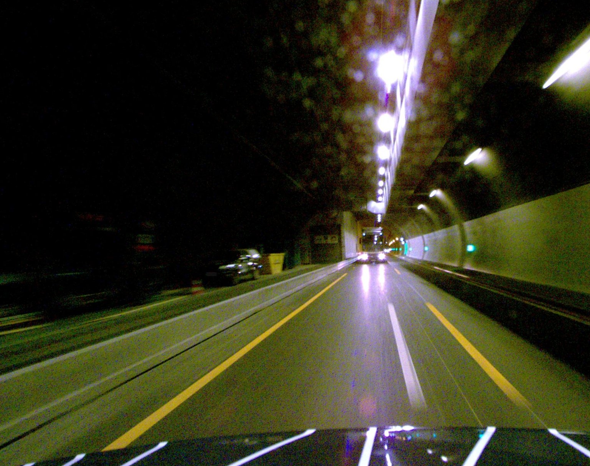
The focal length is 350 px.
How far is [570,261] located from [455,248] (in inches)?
633

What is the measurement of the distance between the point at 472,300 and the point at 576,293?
2.90 m

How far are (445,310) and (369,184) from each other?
1015 inches

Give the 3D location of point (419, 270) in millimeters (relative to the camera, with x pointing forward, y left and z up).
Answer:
(22869, -8599, -2591)

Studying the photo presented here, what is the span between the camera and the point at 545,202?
33.7 ft

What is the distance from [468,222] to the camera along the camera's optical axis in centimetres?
2001

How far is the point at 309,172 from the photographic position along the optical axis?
27.8 m

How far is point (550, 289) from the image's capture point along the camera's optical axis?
974 cm

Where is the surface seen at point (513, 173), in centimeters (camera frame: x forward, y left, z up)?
(1155, -794, 221)

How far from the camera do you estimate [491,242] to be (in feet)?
53.8

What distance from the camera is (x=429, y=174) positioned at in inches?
806

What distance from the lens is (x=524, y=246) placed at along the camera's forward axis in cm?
1239

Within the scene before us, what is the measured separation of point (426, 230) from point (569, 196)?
2942 cm

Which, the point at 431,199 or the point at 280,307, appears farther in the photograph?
the point at 431,199

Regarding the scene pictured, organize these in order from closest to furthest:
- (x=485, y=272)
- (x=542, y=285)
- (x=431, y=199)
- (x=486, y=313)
(x=486, y=313) → (x=542, y=285) → (x=485, y=272) → (x=431, y=199)

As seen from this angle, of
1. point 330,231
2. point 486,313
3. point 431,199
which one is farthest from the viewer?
point 330,231

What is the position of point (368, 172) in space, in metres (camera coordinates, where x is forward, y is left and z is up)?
(28.19, -6.05, 4.97)

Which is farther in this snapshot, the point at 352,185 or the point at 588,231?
the point at 352,185

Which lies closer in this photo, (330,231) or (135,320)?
(135,320)

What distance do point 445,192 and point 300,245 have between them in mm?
19017

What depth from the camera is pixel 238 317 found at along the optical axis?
826 cm

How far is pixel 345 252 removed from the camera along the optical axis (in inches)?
1749

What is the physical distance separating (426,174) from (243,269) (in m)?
12.2
